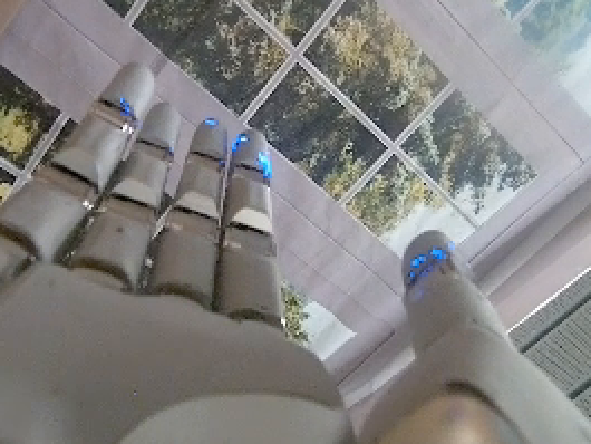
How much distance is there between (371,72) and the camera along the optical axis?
68.4 centimetres

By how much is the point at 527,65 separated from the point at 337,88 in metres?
0.260

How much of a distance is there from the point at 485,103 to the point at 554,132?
0.116 metres

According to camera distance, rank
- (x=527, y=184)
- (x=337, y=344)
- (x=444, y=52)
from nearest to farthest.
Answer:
(x=444, y=52) < (x=527, y=184) < (x=337, y=344)

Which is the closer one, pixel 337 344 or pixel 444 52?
pixel 444 52

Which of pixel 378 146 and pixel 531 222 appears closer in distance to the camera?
pixel 378 146

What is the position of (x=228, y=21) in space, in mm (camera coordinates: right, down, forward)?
(-89, -244, 631)

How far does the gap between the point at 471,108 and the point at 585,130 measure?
173 millimetres

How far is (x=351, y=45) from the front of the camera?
0.665 metres

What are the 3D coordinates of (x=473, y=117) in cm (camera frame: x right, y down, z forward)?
(25.2, -14.1, 72.9)

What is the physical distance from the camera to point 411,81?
0.696 m

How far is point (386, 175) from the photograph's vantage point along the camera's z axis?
75.9cm

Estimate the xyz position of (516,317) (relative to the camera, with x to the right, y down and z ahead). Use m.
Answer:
(0.359, 0.142, 0.872)

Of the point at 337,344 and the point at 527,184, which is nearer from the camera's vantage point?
the point at 527,184

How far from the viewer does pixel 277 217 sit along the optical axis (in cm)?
77.2

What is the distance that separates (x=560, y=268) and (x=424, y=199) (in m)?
0.244

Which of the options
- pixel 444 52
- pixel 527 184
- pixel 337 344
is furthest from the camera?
pixel 337 344

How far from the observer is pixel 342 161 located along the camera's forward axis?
74.1 centimetres

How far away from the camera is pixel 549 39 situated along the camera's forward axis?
0.687m

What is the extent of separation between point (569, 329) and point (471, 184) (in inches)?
37.25

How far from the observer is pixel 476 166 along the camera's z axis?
76.5 cm

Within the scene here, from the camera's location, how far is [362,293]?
85.4 centimetres

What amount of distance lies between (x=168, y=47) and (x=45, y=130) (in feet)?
0.685
